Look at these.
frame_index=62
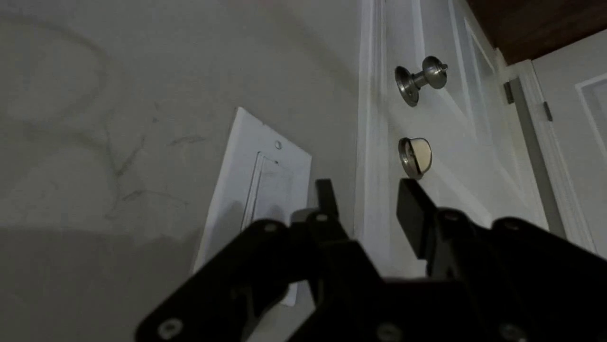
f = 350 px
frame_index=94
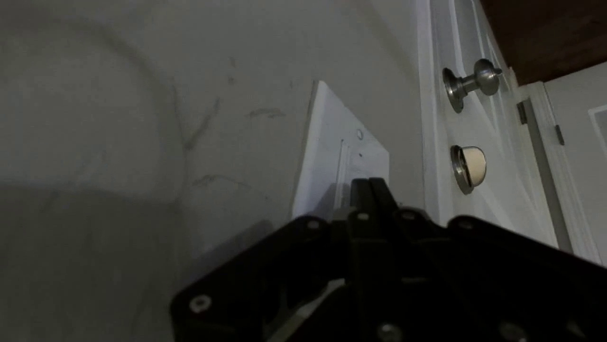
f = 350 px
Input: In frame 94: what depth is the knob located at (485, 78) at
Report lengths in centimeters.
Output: 48.3 cm
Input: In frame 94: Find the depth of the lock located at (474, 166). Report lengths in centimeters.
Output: 43.7 cm
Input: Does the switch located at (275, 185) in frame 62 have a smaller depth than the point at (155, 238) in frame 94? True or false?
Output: False
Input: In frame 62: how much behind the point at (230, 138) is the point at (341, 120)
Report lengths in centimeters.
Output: 12.1 cm
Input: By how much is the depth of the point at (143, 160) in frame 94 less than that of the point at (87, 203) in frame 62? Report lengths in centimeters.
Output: 5.8 cm
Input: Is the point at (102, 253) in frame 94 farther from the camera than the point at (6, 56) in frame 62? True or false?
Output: False
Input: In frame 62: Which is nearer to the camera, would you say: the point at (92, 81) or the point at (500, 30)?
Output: The point at (92, 81)
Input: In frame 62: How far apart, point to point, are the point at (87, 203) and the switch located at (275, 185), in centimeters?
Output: 12.5 cm
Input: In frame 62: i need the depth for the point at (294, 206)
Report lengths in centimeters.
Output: 26.9 cm
